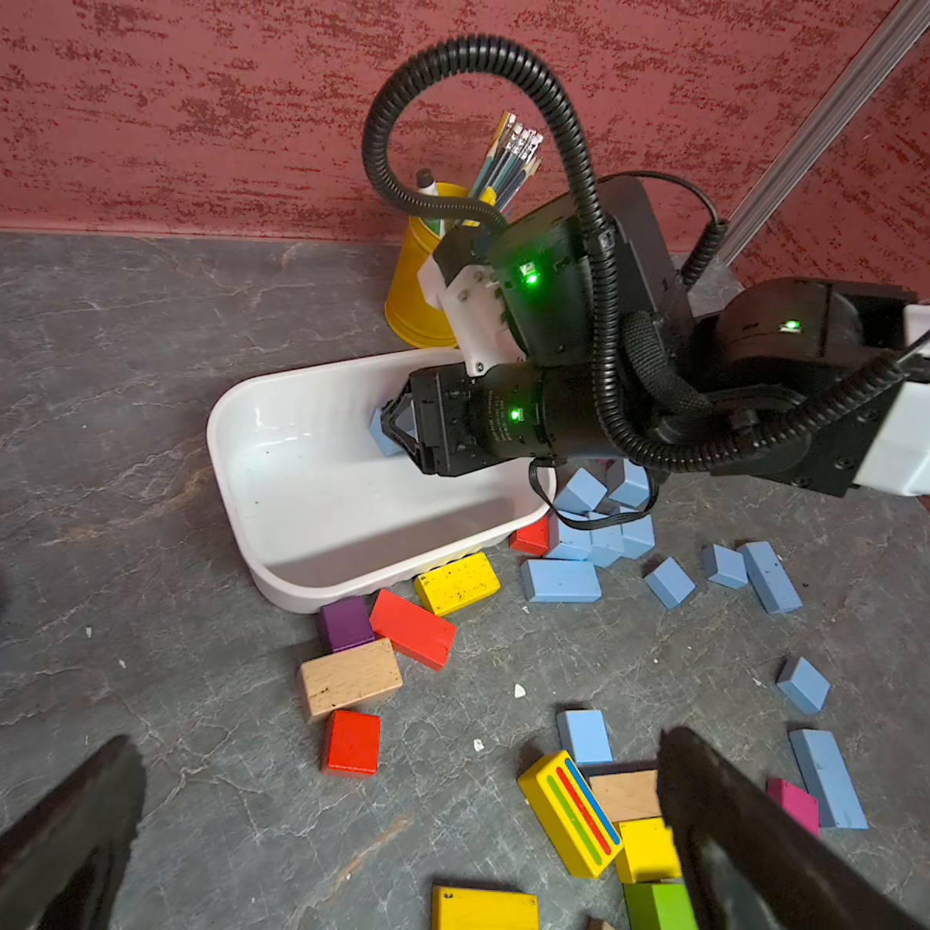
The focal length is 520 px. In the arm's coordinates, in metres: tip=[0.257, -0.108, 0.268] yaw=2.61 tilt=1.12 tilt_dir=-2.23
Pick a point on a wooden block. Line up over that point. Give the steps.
Wooden block: pixel (353, 676)
Where the gripper would land: (286, 833)
Offset right in the picture: about 0.029 m
Offset up in the picture: about 0.074 m
Picture right, in the arm's axes = (cos(yaw), sin(yaw)) = (cos(2.61), sin(2.61)) = (-0.862, 0.507)
Picture up, in the arm's axes = (-sin(yaw), cos(yaw)) = (-0.507, -0.862)
Move = offset right * picture right + offset up * picture up = 0.029 * (-0.862, 0.507) + 0.074 * (-0.507, -0.862) = (-0.063, -0.049) m
New position = tip + move = (0.257, -0.108) + (-0.063, -0.049) = (0.194, -0.157) m
Length of the move = sqrt((-0.063)^2 + (-0.049)^2) = 0.080 m
Lined up already (within 0.02 m)? 0.080 >= 0.02, so no
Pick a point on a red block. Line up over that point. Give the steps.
Red block: pixel (415, 628)
Where the gripper would land: (286, 833)
Offset right in the picture: about 0.074 m
Offset up in the picture: about 0.111 m
Picture right, in the arm's axes = (cos(yaw), sin(yaw)) = (cos(2.61), sin(2.61)) = (-0.862, 0.507)
Picture up, in the arm's axes = (-sin(yaw), cos(yaw)) = (-0.507, -0.862)
Move = offset right * picture right + offset up * picture up = 0.074 * (-0.862, 0.507) + 0.111 * (-0.507, -0.862) = (-0.120, -0.058) m
New position = tip + move = (0.257, -0.108) + (-0.120, -0.058) = (0.137, -0.166) m
Length of the move = sqrt((-0.120)^2 + (-0.058)^2) = 0.133 m
Lined up already (within 0.02 m)? 0.133 >= 0.02, so no
